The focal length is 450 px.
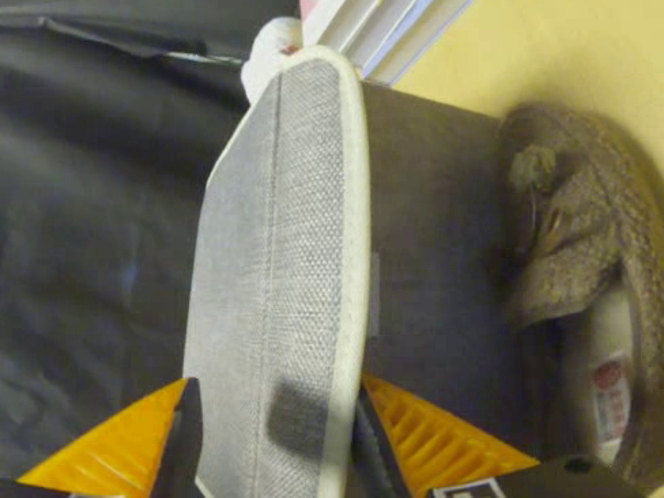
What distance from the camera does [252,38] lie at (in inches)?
33.37

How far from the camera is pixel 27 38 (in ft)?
2.413

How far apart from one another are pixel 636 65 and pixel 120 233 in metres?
0.844

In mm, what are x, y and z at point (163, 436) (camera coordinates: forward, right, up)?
(103, -42, -58)

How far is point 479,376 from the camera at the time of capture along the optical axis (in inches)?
7.83

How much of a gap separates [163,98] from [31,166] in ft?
1.091

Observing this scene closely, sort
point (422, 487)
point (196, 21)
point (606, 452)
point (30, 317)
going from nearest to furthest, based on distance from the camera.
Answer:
point (422, 487) → point (606, 452) → point (30, 317) → point (196, 21)

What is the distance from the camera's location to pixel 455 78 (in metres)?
0.330

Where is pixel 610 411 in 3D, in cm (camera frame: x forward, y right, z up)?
(17.7, 14.1, -9.5)

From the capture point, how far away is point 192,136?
34.69 inches

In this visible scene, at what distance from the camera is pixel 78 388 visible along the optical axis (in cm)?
70.0

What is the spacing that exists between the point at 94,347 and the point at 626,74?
2.861ft

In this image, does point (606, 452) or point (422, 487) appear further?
point (606, 452)

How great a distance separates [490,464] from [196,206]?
845mm

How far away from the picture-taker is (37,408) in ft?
2.146

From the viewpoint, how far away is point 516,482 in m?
0.072

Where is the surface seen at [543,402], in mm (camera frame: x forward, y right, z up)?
(214, 119, -98)

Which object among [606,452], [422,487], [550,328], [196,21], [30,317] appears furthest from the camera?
[196,21]

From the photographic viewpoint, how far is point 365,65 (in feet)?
1.311

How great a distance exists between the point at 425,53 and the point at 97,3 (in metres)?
0.760

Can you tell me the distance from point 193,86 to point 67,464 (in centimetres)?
97.4

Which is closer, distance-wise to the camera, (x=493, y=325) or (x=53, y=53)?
(x=493, y=325)

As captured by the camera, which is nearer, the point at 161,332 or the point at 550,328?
the point at 550,328
